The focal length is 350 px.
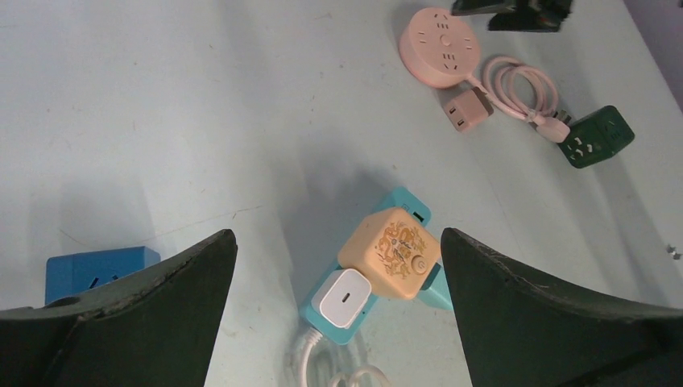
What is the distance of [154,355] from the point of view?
0.084m

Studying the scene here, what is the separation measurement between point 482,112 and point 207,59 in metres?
0.319

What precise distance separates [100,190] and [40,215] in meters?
0.046

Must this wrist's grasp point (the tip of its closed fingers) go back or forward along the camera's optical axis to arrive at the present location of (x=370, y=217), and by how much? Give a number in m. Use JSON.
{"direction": "forward", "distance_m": 0.151}

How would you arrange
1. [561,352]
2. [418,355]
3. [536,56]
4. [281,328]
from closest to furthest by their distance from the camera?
1. [561,352]
2. [281,328]
3. [418,355]
4. [536,56]

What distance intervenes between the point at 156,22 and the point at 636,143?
672mm

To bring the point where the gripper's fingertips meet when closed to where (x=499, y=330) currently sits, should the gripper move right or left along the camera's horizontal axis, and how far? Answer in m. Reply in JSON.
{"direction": "right", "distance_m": 0.045}

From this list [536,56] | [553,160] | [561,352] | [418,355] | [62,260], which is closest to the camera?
[561,352]

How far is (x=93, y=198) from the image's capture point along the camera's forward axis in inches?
11.72

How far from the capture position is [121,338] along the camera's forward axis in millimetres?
71

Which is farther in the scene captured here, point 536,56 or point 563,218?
point 536,56

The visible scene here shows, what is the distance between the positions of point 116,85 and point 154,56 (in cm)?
4.7

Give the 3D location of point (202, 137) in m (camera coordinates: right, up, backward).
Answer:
(-0.139, 0.056, -0.339)

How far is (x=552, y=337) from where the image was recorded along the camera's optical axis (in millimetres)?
71

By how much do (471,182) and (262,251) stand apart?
0.256 meters

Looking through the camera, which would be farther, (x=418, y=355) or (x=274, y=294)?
(x=418, y=355)

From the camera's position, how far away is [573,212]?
450 millimetres

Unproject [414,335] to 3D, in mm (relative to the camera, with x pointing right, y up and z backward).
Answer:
(70, -142, -345)

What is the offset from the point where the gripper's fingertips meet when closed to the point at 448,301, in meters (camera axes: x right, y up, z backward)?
(0.091, -0.074, -0.145)

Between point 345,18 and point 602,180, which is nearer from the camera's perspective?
point 345,18

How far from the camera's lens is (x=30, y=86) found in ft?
1.010

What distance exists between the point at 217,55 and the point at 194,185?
0.478 feet

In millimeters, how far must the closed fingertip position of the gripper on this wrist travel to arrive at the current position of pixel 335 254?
200

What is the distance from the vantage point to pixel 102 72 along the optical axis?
0.328 metres

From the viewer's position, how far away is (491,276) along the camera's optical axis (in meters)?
0.099

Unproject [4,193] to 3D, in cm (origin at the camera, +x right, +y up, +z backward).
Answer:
(-27.8, 0.1, -28.1)

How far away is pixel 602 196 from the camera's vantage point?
47.2cm
